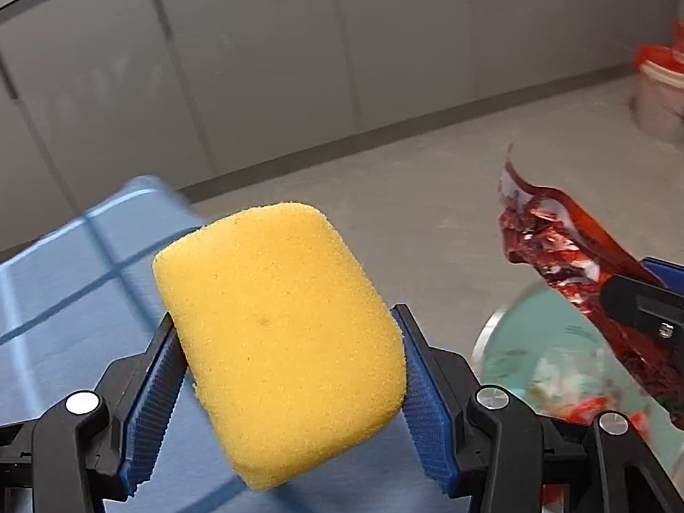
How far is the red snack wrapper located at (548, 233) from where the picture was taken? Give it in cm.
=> ~15.2 cm
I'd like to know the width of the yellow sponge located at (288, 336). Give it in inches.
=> ~1.9 in
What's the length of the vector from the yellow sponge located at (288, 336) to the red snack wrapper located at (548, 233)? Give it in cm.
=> ~12.0 cm
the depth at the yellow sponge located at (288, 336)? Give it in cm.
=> ~9.8 cm
